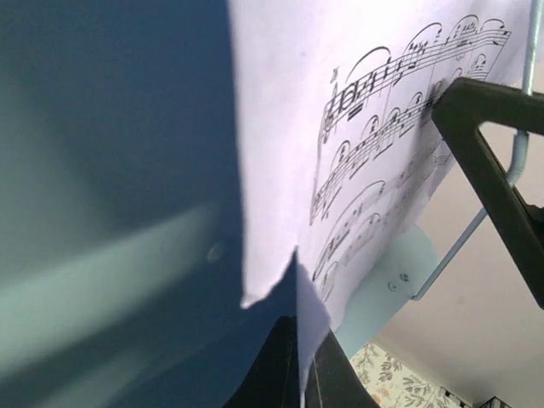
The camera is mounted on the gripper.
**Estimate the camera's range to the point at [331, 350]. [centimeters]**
7.0 cm

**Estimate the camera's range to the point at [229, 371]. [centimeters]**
13.7 cm

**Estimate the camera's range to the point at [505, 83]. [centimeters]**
18.1 cm

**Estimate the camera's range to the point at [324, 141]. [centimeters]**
9.4 cm

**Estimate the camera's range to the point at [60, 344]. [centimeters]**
11.0 cm

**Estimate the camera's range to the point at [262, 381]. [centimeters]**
6.1 cm

